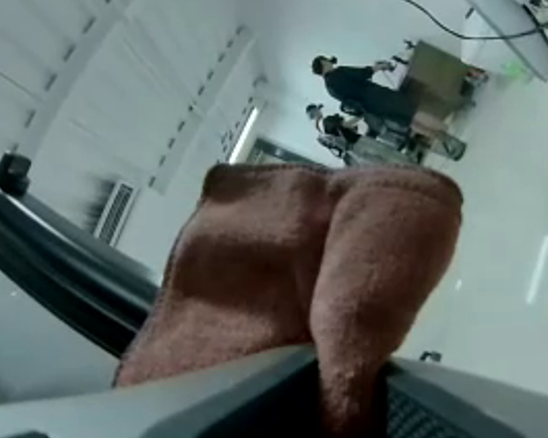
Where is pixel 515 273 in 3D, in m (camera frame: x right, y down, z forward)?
(1.113, 0.283, 1.196)

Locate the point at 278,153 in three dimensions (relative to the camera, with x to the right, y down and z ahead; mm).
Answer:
(53, -1098, 5264)

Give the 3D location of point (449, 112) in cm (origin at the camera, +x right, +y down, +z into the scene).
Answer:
(167.2, -102.6, 260.5)

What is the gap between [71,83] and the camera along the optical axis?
6.017ft

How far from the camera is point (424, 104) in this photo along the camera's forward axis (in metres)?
2.660

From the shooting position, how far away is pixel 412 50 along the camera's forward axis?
2608 mm

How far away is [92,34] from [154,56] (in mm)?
837

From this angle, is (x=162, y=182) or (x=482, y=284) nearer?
(x=482, y=284)

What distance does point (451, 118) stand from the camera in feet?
8.809

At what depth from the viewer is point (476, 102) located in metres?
2.427

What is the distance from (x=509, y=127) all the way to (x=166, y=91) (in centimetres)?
312.1

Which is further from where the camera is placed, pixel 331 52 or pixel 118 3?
pixel 331 52

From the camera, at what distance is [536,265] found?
1066mm

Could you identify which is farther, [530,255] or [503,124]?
[503,124]

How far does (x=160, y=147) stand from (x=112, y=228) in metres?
1.160

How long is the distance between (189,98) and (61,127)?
188.4 cm

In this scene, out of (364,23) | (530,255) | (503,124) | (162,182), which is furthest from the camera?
(162,182)

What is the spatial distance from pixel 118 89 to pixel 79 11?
2.612 feet

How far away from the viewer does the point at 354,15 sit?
2667 mm

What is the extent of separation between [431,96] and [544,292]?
2200 millimetres

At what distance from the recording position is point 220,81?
12.243 ft

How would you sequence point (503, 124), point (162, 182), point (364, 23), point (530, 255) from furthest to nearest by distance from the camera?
point (162, 182)
point (364, 23)
point (503, 124)
point (530, 255)

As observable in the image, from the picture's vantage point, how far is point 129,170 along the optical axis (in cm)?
315.5
